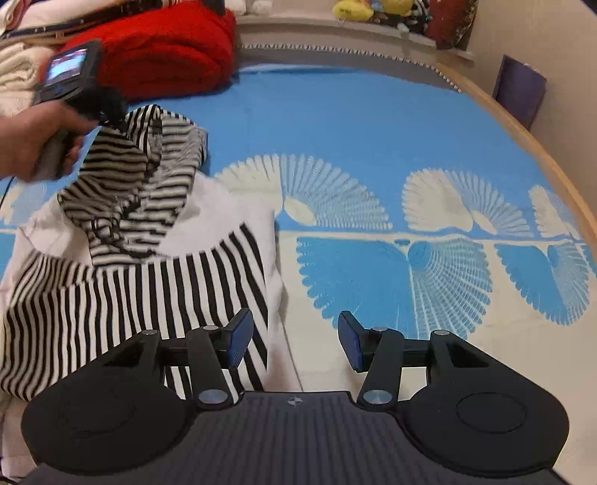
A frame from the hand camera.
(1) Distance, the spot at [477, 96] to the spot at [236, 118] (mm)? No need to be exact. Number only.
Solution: 838
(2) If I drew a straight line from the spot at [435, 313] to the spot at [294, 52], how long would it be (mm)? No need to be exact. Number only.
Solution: 1021
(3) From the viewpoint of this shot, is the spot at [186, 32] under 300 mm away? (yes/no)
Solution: No.
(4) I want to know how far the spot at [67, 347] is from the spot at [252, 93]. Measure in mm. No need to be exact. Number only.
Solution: 646
